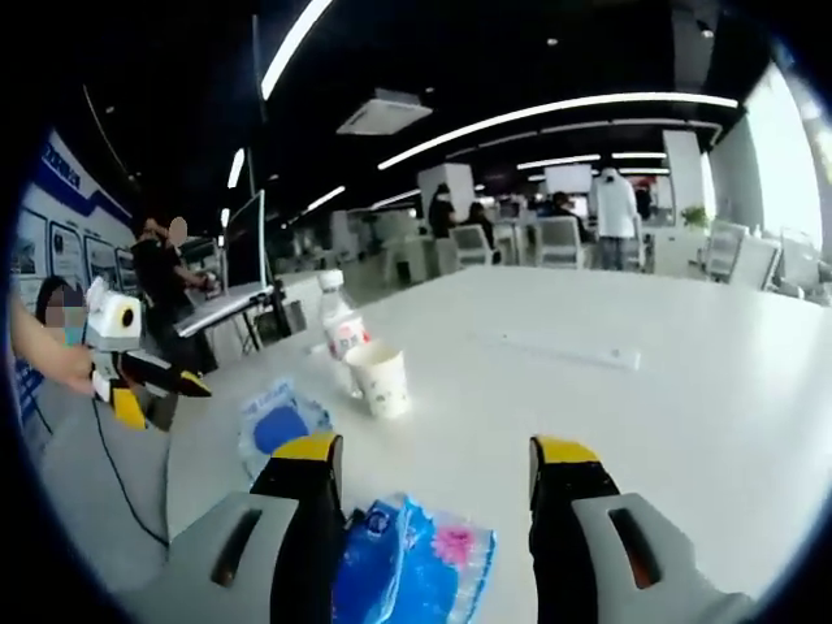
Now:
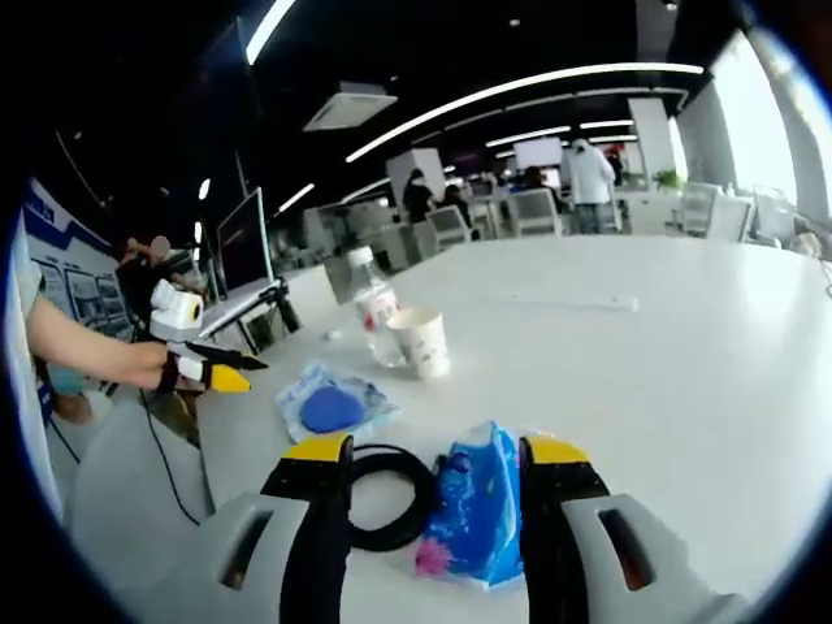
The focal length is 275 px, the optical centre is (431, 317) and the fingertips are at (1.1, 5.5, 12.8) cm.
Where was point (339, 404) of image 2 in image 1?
[291, 429]
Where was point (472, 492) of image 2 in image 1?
[375, 557]
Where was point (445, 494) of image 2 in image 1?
[350, 553]
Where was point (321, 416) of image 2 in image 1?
[272, 438]
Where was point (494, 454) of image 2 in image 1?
[397, 530]
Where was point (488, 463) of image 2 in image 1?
[394, 535]
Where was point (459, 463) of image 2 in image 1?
[375, 522]
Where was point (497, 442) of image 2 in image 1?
[402, 519]
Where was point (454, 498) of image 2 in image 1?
[358, 559]
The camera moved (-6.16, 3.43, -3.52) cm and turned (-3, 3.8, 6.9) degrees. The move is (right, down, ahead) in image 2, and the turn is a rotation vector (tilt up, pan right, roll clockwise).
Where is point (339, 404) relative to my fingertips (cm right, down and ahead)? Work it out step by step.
In image 1: (291, 429)
Lens distortion: too large to triangulate
Depth ≈ 32.6 cm
Right of the camera ≈ -11.8 cm
Down from the camera ≈ 11.2 cm
From the fingertips = (right, down, depth) − fingertips = (-11.8, 11.2, 32.6) − (1.1, 5.5, 12.8) = (-12.9, 5.7, 19.8) cm
Is that point where the fingertips would close? no
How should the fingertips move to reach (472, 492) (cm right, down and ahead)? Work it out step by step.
In image 1: (375, 557)
Lens distortion: too large to triangulate
Depth ≈ 17.9 cm
Right of the camera ≈ 3.1 cm
Down from the camera ≈ 13.4 cm
From the fingertips = (right, down, depth) − fingertips = (3.1, 13.4, 17.9) − (1.1, 5.5, 12.8) = (2.0, 7.9, 5.1) cm
Is that point where the fingertips would close? no
